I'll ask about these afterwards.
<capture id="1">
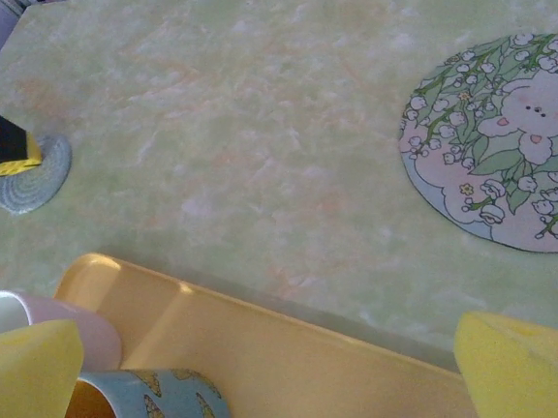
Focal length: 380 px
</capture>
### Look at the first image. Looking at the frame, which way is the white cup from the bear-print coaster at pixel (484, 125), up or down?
Down.

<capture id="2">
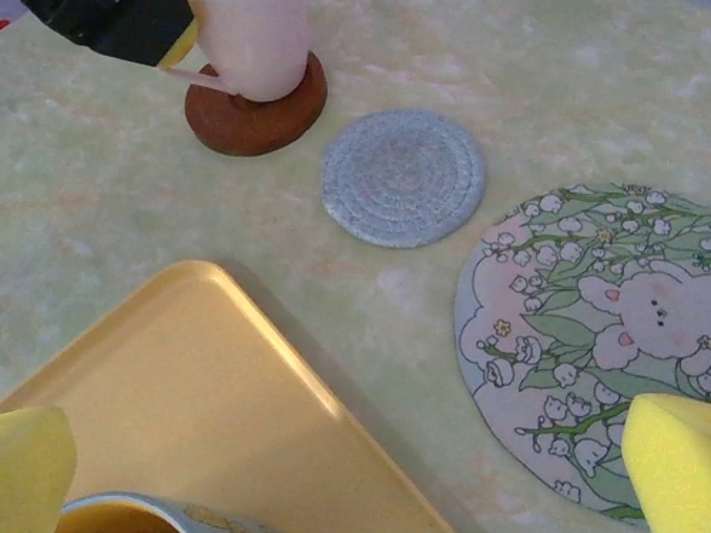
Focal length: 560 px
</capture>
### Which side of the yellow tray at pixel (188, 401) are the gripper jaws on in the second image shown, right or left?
Right.

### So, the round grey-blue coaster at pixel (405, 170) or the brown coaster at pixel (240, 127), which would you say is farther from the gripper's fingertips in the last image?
The brown coaster.

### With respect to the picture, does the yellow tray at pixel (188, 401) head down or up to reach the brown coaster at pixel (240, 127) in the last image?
Up.

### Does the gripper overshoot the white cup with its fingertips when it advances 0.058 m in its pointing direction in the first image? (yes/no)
No.

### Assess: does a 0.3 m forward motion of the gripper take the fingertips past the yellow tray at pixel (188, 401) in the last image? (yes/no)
Yes.

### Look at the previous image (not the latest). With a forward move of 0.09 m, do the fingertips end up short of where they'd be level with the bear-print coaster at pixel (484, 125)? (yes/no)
Yes.

